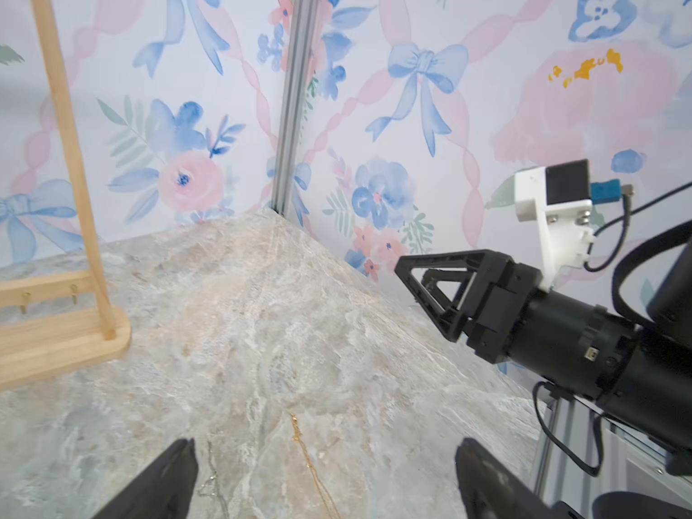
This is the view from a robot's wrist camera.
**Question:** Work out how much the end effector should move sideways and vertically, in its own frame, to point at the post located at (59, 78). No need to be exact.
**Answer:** 22 centimeters left, then 11 centimeters up

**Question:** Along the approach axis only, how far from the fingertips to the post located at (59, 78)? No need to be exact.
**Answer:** 23 centimeters

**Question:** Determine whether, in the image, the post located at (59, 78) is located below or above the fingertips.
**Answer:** above

